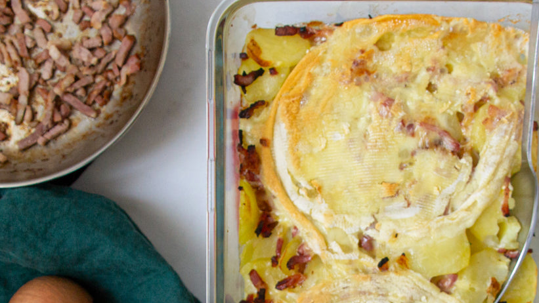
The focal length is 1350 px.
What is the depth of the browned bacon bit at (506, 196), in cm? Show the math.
Opposite edges: (506, 176), (505, 216)
True size ≈ 2.4 cm
Size in the image = sqrt((506 - 505)^2 + (216 - 176)^2) = 40 px
Distance from the camera = focal length * true size / size in the image = 1350 * 2.4 / 40 = 81.0 cm
